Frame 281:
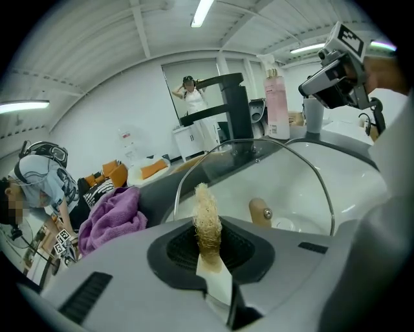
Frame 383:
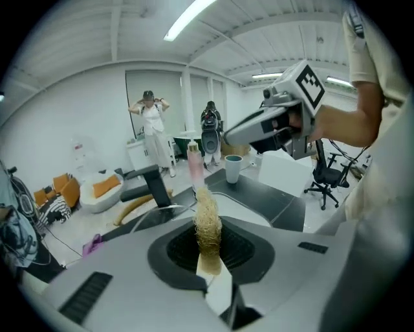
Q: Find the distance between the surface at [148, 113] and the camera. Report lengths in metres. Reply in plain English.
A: I'd estimate 1.47 meters.
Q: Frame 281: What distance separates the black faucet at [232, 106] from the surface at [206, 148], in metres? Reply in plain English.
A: Roughly 1.99 meters.
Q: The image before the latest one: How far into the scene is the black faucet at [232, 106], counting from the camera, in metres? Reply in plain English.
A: Approximately 0.17 meters.
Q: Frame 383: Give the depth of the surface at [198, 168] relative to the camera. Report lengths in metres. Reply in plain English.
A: Roughly 0.37 meters.
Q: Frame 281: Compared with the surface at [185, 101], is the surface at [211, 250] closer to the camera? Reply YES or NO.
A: YES
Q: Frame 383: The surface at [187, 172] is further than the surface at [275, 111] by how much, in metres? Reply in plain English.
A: By about 2.09 meters.
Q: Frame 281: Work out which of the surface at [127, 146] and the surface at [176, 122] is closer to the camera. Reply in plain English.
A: Should be the surface at [127, 146].
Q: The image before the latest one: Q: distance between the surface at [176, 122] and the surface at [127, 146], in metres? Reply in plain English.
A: 1.33 meters or so.
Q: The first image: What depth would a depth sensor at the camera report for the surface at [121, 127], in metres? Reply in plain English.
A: 1.71 meters from the camera.
